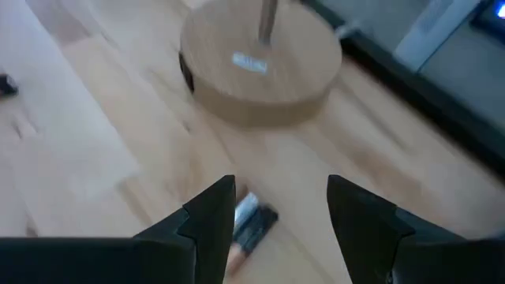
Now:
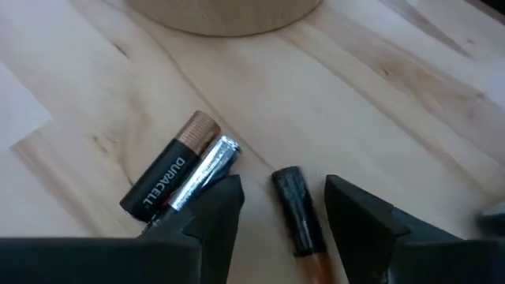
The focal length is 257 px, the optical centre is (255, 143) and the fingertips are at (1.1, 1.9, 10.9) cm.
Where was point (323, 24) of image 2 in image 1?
[320, 125]
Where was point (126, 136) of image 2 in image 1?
[186, 185]
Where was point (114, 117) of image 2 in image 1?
[179, 172]
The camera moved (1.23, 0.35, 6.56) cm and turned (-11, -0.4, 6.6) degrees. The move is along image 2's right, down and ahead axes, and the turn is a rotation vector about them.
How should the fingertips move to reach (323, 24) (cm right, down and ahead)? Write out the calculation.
In image 1: (320, 125)
Lens distortion: small
Without the rotation = (320, 125) rotated by (11, 0.4, -6.6) degrees = (319, 66)
Parallax in y = 66 - 24 = 42 px
Pixels from centre = 66 - 143 = -77 px
Depth = (focal length · move down - pixels from centre · move ahead) / parallax = (257 · 0.35 - (-77) · 6.56) / 42 = (89.95 - (-505.12)) / 42 = 595.07 / 42 = 14.2 cm
Right of the camera = (x - centre x) · depth / focal length = (323 - 255) · 14.2 / 257 = 3.8 cm
Down from the camera = (y - centre y) · depth / focal length = (24 - 143) · 14.2 / 257 = -6.6 cm
From the fingertips = (right, down, depth) - fingertips = (3.8, -6.6, 14.2) - (1.1, 1.9, 10.9) = (2.7, -8.5, 3.3) cm
Is that point where the fingertips would close? no
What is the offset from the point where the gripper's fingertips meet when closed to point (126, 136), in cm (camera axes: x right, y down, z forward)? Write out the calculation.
In image 1: (186, 185)
Lens distortion: small
Without the rotation = (186, 185) rotated by (11, 0.4, -6.6) degrees = (191, 143)
Parallax in x = 191 - 126 = 65 px
Pixels from centre = 191 - 255 = -64 px
Depth = (focal length · move right - pixels from centre · move ahead) / parallax = (257 · 1.23 - (-64) · 6.56) / 65 = (316.11 - (-419.84)) / 65 = 735.95 / 65 = 11.3 cm
Right of the camera = (x - centre x) · depth / focal length = (126 - 255) · 11.3 / 257 = -5.7 cm
Down from the camera = (y - centre y) · depth / focal length = (136 - 143) · 11.3 / 257 = -0.3 cm
From the fingertips = (right, down, depth) - fingertips = (-5.7, -0.3, 11.3) - (1.1, 1.9, 10.9) = (-6.8, -2.2, 0.4) cm
Is that point where the fingertips would close? no
